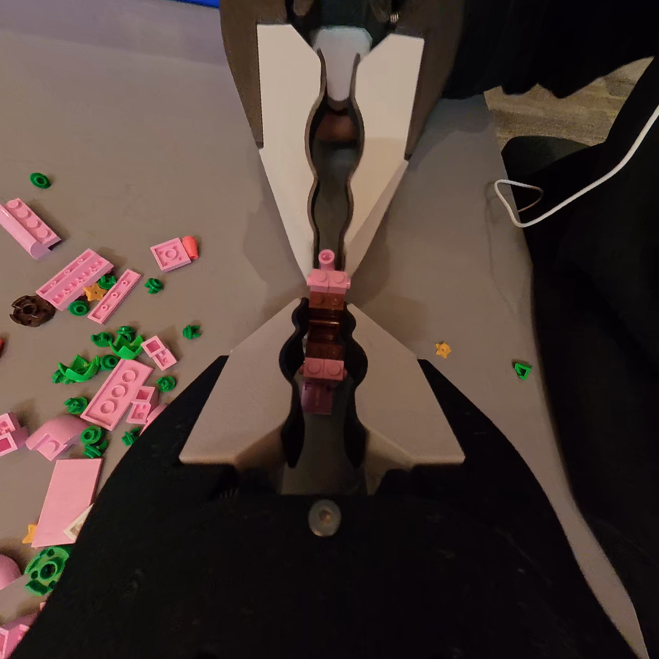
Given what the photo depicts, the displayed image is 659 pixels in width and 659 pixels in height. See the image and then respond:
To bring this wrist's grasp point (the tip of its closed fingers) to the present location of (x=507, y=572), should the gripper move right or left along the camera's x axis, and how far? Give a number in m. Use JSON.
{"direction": "right", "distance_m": 0.028}

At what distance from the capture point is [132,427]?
132 mm

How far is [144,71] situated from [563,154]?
0.417 m

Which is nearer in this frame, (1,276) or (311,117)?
(311,117)

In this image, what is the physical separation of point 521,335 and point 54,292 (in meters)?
0.267

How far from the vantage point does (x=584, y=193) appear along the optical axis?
0.169m

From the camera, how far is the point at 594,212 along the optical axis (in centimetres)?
15.7

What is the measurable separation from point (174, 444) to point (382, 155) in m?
0.129

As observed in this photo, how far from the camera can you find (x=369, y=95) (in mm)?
111

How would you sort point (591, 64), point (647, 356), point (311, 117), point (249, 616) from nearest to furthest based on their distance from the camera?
point (249, 616), point (311, 117), point (647, 356), point (591, 64)

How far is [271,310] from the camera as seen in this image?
0.527 feet

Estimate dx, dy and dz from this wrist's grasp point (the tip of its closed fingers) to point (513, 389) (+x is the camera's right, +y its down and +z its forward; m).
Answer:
(0.113, 0.051, 0.017)

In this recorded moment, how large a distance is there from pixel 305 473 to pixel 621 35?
344 millimetres

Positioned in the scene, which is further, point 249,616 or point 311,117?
point 311,117

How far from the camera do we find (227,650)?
37mm

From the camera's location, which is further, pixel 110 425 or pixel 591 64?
pixel 591 64

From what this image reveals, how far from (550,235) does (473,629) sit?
0.768ft

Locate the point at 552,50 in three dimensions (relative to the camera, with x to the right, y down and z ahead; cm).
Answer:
(16.4, -20.5, 20.3)

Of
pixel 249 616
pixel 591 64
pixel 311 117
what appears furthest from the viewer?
pixel 591 64

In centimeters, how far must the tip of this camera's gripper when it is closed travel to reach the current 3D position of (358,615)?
12.6

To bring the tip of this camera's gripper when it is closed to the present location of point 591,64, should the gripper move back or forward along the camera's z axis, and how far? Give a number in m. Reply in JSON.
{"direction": "forward", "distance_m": 0.051}

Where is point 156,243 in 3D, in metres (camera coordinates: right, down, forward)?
(-0.101, -0.050, 0.161)

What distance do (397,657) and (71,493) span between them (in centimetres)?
14.6

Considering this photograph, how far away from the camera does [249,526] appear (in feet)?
0.160

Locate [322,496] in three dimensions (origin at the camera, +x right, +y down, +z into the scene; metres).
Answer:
(-0.001, 0.032, 0.053)

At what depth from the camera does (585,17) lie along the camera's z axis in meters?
0.183

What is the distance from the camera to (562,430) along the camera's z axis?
0.163 meters
